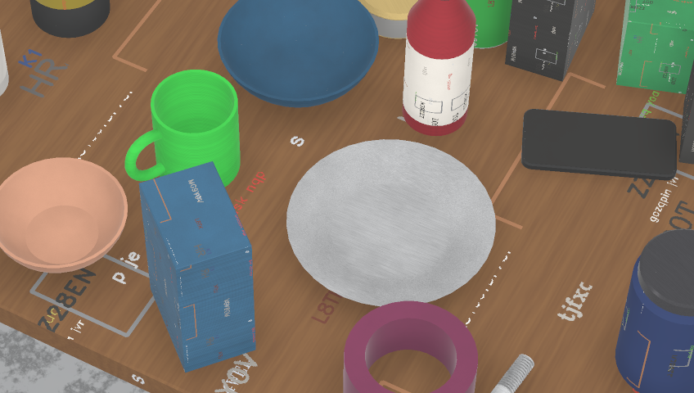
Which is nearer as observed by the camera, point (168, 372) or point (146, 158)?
point (168, 372)

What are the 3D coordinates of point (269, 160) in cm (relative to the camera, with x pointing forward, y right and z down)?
(183.3, -7.1, -3.3)

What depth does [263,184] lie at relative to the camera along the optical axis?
1.815 m

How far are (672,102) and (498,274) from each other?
265mm

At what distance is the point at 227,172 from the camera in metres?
1.800

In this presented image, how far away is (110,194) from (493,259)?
34.5 cm

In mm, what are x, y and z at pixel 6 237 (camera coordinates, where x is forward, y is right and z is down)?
(1752, -299, 36)

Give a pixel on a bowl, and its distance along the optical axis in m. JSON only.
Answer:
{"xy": [298, 48], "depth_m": 1.911}

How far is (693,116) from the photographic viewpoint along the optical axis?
5.854 ft

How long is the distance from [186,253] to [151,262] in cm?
11.3

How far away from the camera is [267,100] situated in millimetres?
1830

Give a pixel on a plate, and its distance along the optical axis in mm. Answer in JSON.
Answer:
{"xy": [390, 223], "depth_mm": 1786}

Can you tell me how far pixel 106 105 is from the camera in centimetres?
187.0

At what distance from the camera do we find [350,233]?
177.8 cm

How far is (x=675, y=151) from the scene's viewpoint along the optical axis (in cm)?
183.6

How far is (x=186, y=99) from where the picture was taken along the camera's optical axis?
1.812 meters

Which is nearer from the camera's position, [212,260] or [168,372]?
[212,260]

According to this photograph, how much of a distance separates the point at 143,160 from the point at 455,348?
36.5cm

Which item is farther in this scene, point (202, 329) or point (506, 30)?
point (506, 30)
